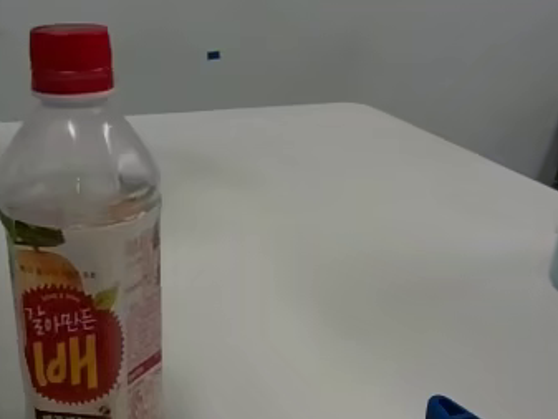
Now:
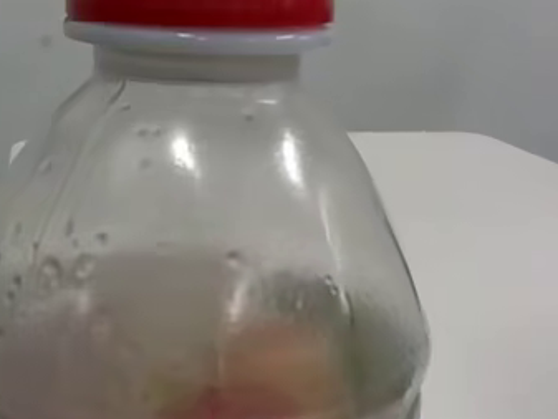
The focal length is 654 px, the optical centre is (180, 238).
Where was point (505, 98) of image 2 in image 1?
[404, 69]
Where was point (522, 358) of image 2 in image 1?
[335, 255]
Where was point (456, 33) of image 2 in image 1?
[356, 14]
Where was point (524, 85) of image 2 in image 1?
[419, 57]
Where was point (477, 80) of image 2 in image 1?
[378, 54]
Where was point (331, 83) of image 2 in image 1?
[250, 62]
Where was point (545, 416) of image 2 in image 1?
[338, 285]
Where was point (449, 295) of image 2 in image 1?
[298, 221]
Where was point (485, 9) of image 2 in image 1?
out of view
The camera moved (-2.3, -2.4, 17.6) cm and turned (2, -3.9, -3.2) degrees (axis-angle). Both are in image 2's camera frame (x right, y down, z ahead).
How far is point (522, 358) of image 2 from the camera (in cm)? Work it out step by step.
Match in image 1: (335, 255)
Lens distortion: small
With the camera's turn undone = (335, 255) rotated by (-2, 3.9, 3.2) degrees = (381, 288)
Disparity in x = 381 - 522 = -141 px
Pixels from centre = 381 - 180 = 201 px
Depth = (focal length * move right - pixels from centre * move ahead) / disparity = (654 * (-2.3) - 201 * 17.6) / (-141) = (-1504.2 - 3537.6) / (-141) = -5041.8 / (-141) = 35.8 cm
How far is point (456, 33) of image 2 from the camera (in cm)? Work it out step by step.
Match in image 1: (356, 14)
Lens distortion: small
With the camera's turn undone = (356, 14) rotated by (-2, 3.9, 3.2) degrees = (414, 46)
Disparity in x = 414 - 456 = -42 px
Pixels from centre = 414 - 180 = 234 px
Depth = (focal length * move right - pixels from centre * move ahead) / disparity = (654 * (-2.3) - 234 * 17.6) / (-42) = (-1504.2 - 4118.4) / (-42) = -5622.6 / (-42) = 133.9 cm
